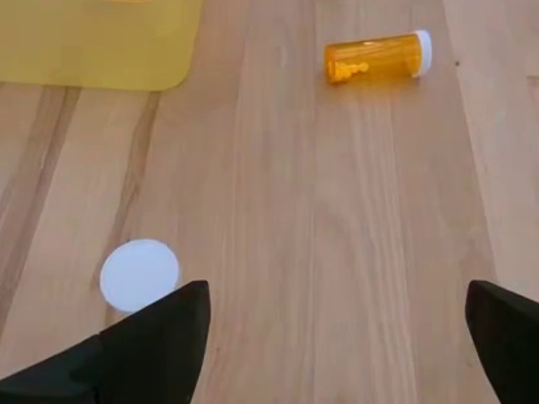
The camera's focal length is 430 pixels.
The width across the bottle at (395, 56) works out to 0.9 in.
The longest side of the bottle at (395, 56) is approximately 2.5 in.
The bottle at (395, 56) is at a depth of 10.2 in.
